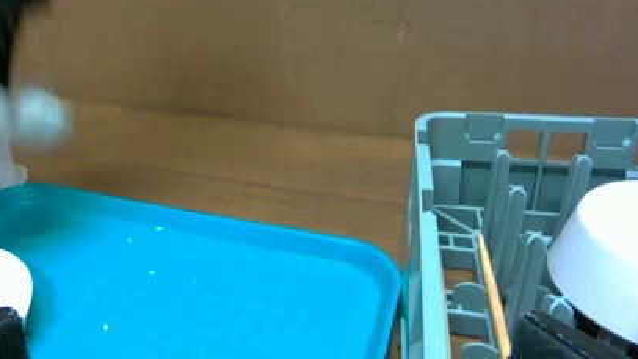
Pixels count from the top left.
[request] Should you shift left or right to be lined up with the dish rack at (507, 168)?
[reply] right
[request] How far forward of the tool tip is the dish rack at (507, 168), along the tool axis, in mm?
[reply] 276 mm
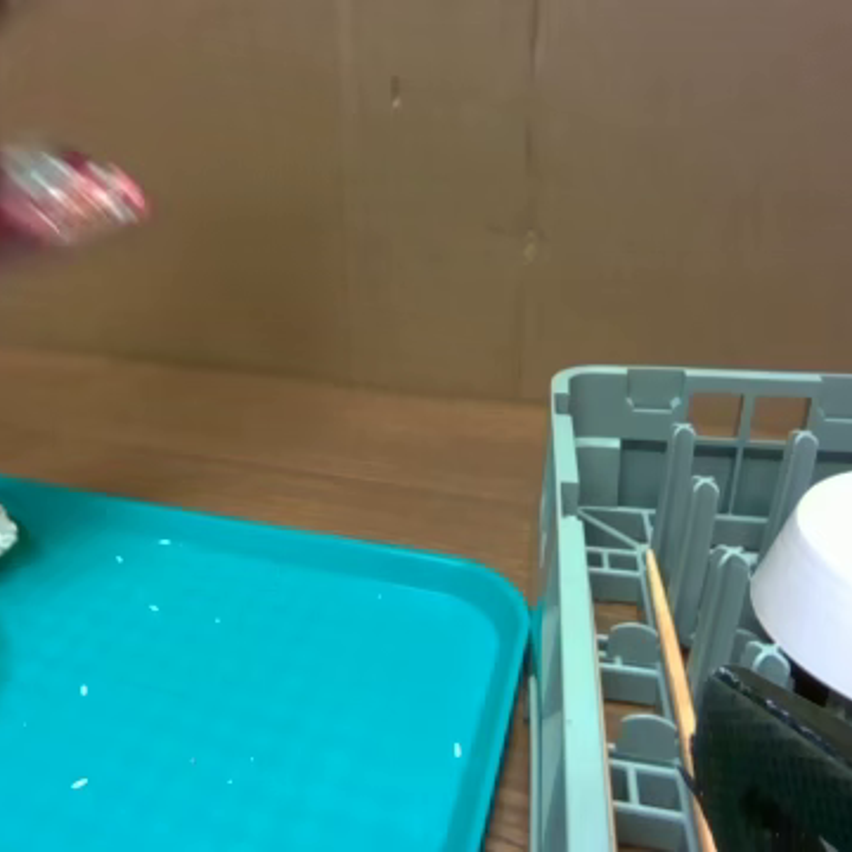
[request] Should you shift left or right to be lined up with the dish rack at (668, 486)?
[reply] right
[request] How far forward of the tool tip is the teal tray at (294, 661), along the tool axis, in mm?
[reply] 215 mm
